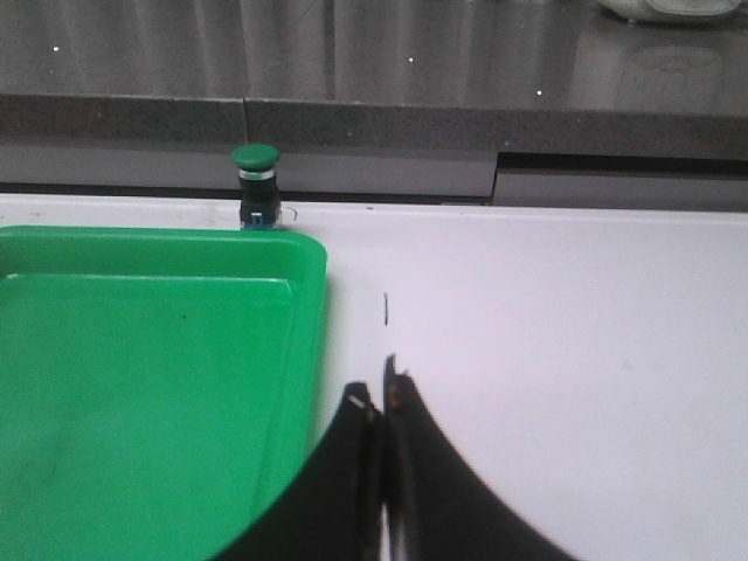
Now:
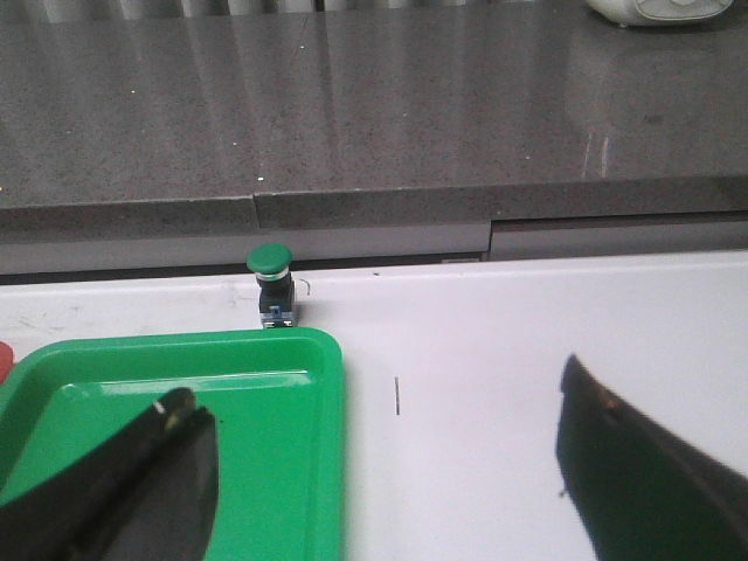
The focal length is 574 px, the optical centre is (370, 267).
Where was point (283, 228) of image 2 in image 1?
[273, 145]
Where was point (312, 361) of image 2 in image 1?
[292, 268]
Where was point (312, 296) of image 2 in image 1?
[299, 221]
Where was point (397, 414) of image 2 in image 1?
[385, 325]
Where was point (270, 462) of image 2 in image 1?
[236, 355]
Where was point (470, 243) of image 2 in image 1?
[473, 186]
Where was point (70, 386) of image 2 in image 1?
[16, 276]
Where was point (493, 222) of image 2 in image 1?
[500, 156]
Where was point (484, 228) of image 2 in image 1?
[488, 168]
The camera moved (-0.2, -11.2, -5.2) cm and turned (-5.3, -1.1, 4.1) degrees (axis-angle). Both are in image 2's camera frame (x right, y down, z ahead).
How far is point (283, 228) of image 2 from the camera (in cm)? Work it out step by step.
Same point in image 1: (273, 145)
Lens distortion: small
With the camera's turn undone = (273, 145) rotated by (5.3, 1.1, -4.1) degrees = (272, 96)
Disparity in y = 96 - 228 = -132 px
Pixels from centre = 96 - 267 = -171 px
Depth = (focal length * move down - pixels from centre * move ahead) / disparity = (574 * (-11.2) - (-171) * (-5.2)) / (-132) = (-6428.8 - 889.2) / (-132) = -7318 / (-132) = 55.4 cm
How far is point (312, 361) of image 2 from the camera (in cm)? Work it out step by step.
Same point in image 1: (292, 268)
Lens distortion: small
With the camera's turn undone = (292, 268) rotated by (5.3, 1.1, -4.1) degrees = (301, 220)
Disparity in y = 220 - 361 = -141 px
Pixels from centre = 220 - 267 = -47 px
Depth = (focal length * move down - pixels from centre * move ahead) / disparity = (574 * (-11.2) - (-47) * (-5.2)) / (-141) = (-6428.8 - 244.4) / (-141) = -6673.2 / (-141) = 47.3 cm
